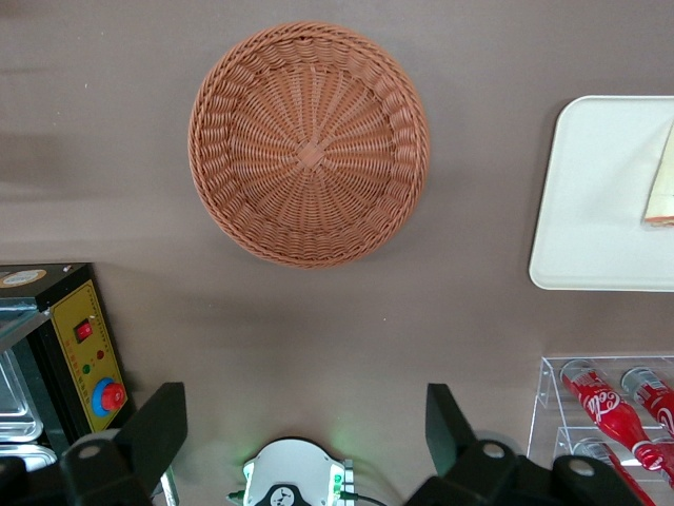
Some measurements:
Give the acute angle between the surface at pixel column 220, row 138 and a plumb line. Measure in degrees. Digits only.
35
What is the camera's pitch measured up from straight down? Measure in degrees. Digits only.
21
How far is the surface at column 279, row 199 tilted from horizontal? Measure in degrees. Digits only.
4
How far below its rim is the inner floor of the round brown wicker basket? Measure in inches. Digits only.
1.7
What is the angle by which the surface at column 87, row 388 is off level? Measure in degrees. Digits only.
88
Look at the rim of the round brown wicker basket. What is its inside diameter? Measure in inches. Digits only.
10.8
